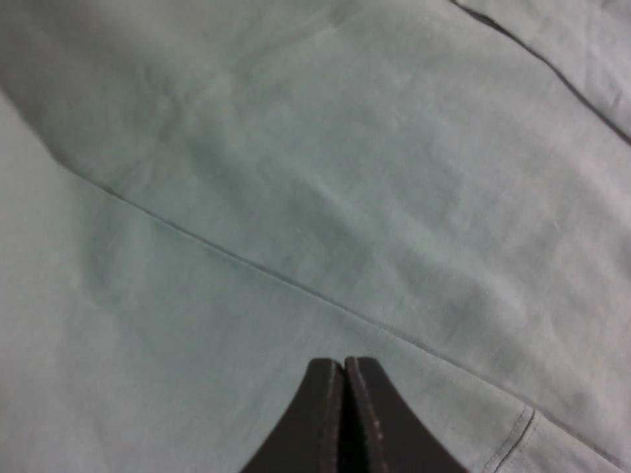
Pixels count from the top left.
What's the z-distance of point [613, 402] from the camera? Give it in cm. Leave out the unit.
25.6
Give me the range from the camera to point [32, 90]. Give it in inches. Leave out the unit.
11.9
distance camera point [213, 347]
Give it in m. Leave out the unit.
0.256
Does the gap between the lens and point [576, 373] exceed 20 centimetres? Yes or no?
yes
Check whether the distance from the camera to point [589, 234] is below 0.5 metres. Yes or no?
yes
